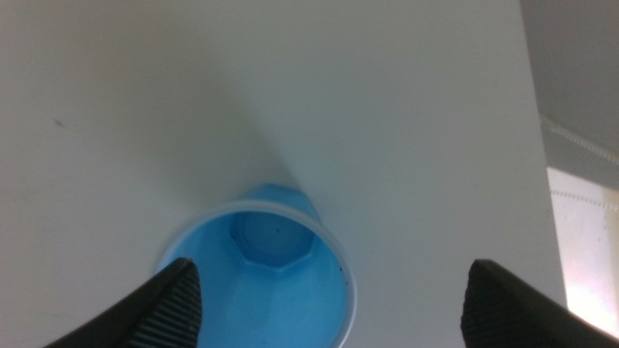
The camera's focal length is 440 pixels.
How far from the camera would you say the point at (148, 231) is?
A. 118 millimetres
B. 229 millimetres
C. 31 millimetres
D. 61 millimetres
B. 229 millimetres
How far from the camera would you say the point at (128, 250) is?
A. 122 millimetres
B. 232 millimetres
B. 232 millimetres
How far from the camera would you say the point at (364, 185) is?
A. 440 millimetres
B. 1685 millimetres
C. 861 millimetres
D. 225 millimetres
D. 225 millimetres
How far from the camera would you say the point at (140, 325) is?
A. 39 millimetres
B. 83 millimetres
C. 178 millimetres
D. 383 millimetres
B. 83 millimetres
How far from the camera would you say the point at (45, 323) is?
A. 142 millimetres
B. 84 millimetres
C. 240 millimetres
C. 240 millimetres
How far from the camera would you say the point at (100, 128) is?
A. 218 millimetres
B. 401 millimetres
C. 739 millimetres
A. 218 millimetres
